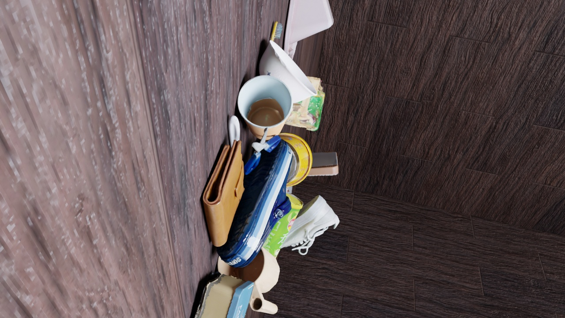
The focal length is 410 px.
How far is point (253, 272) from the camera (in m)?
0.662
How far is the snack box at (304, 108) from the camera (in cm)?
91.4
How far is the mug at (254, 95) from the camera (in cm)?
62.8
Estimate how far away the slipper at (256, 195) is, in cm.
68.0
